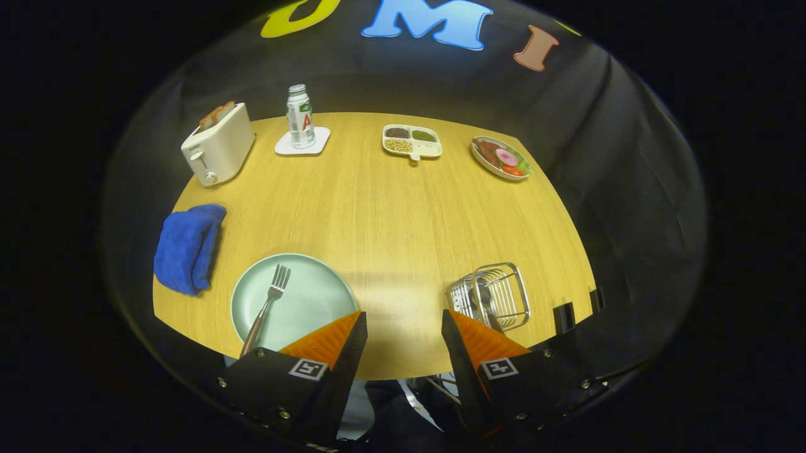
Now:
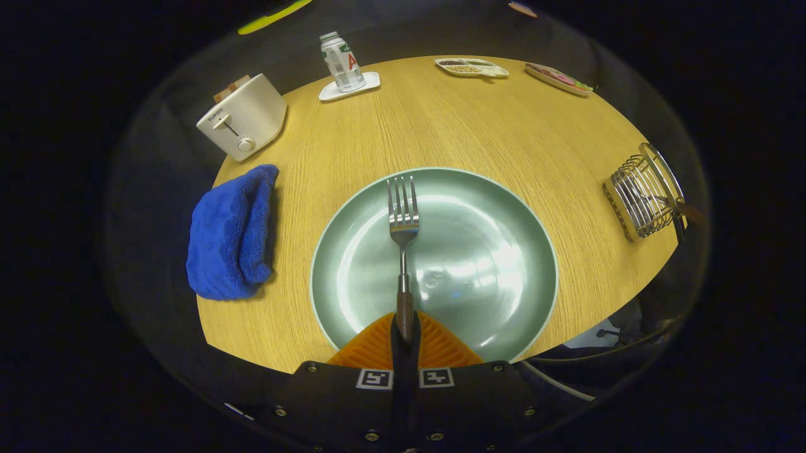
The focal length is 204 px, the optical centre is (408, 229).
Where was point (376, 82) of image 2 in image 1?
[320, 147]
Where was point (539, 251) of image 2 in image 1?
hidden
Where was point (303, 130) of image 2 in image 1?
[252, 181]
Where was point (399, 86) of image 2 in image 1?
[334, 157]
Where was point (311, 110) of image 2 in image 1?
[266, 157]
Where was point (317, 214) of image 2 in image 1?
[239, 259]
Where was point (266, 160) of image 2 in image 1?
[221, 197]
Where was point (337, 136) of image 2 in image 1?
[268, 200]
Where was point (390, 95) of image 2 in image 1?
[322, 166]
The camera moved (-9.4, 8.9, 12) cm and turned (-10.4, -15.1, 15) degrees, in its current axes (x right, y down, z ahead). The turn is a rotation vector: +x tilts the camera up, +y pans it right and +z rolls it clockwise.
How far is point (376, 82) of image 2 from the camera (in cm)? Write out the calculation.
In image 1: (320, 147)
Lens distortion: too large to triangulate
Estimated depth ≈ 30.4 cm
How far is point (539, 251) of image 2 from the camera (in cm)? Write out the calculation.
In image 1: hidden, so can't triangulate
Estimated depth ≈ 15.3 cm
